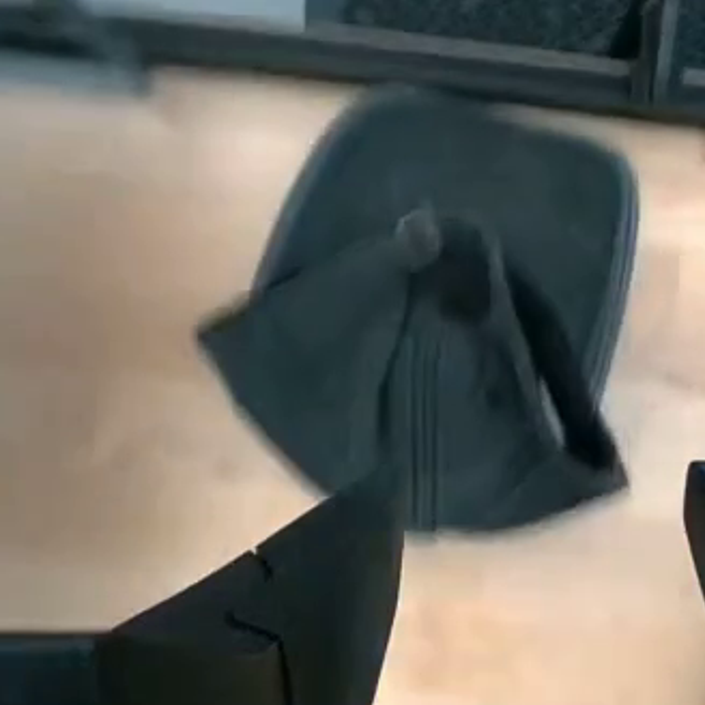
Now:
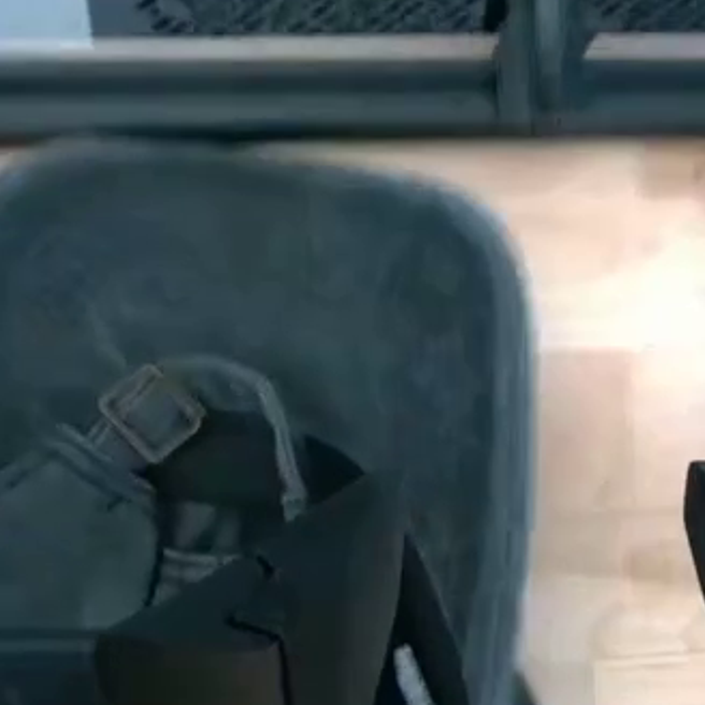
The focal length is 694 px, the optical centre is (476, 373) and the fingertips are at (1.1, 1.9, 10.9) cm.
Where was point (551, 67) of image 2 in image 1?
[662, 83]
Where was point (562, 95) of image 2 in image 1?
[666, 99]
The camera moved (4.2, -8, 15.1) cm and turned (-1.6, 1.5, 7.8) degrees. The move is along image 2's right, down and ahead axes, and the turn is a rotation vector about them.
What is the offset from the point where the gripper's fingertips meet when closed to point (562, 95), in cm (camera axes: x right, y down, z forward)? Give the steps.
Same point in image 1: (666, 99)
Lens distortion: too large to triangulate
Depth ≈ 18.5 cm
Right of the camera = (x - centre x) * depth / focal length = (562 - 476) * 18.5 / 694 = 2.3 cm
Down from the camera = (y - centre y) * depth / focal length = (95 - 373) * 18.5 / 694 = -7.4 cm
From the fingertips = (right, down, depth) - fingertips = (2.3, -7.4, 18.5) - (1.1, 1.9, 10.9) = (1.2, -9.3, 7.6) cm
Would the fingertips close on that exact spot? no
